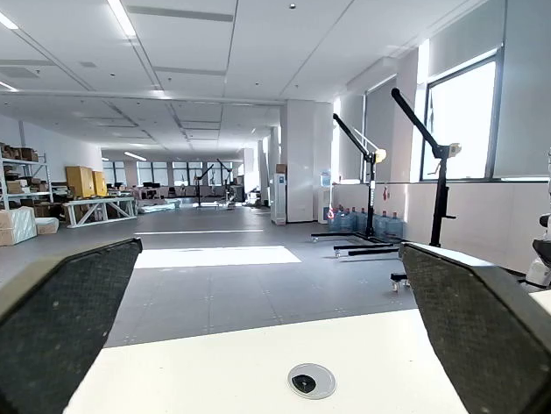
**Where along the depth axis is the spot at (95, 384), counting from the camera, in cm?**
That's 30.9 centimetres.

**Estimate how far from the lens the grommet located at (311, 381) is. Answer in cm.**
Depth: 31.0 centimetres.

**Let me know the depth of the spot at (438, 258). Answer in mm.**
Somewhere near 73 millimetres.

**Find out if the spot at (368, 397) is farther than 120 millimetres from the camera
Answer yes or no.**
Yes.

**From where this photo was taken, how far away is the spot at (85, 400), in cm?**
Depth: 28.5 centimetres.

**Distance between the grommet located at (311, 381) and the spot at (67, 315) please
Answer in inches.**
About 12.8 inches, straight-line.

